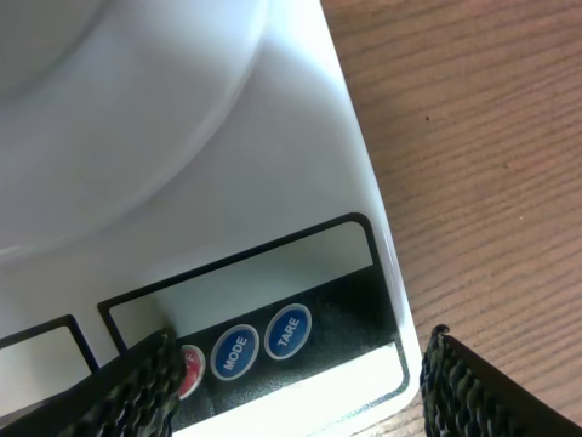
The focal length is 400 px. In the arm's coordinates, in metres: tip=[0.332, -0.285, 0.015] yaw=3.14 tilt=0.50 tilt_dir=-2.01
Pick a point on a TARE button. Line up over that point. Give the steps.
TARE button: at (287, 330)
Where the gripper would land: (295, 349)
Error right in the picture ≈ -0.002 m
Error up in the picture ≈ 0.005 m
Picture right, in the arm's axes = (cos(yaw), sin(yaw)) = (cos(3.14), sin(3.14)) = (-1.000, 0.002)
Picture up, in the arm's axes = (-sin(yaw), cos(yaw)) = (-0.002, -1.000)
Move = error right × picture right + error up × picture up = -0.002 × (-1.000, 0.002) + 0.005 × (-0.002, -1.000) = (0.002, -0.005) m
Target = tip + move = (0.332, -0.285) + (0.002, -0.005) = (0.334, -0.290) m
Distance to move = √(0.002² + (-0.005)²) = 0.005 m
Already lined up (within 0.02 m)? 0.005 < 0.02, so yes
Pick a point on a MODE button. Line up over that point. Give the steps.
MODE button: at (235, 353)
Where the gripper would land: (295, 349)
Error right in the picture ≈ -0.015 m
Error up in the picture ≈ 0.000 m
Picture right, in the arm's axes = (cos(yaw), sin(yaw)) = (cos(3.14), sin(3.14)) = (-1.000, 0.002)
Picture up, in the arm's axes = (-sin(yaw), cos(yaw)) = (-0.002, -1.000)
Move = error right × picture right + error up × picture up = -0.015 × (-1.000, 0.002) + 0.000 × (-0.002, -1.000) = (0.015, 0.000) m
Target = tip + move = (0.332, -0.285) + (0.015, 0.000) = (0.347, -0.285) m
Distance to move = √(0.015² + 0.000²) = 0.015 m
Already lined up (within 0.02 m)? 0.015 < 0.02, so yes
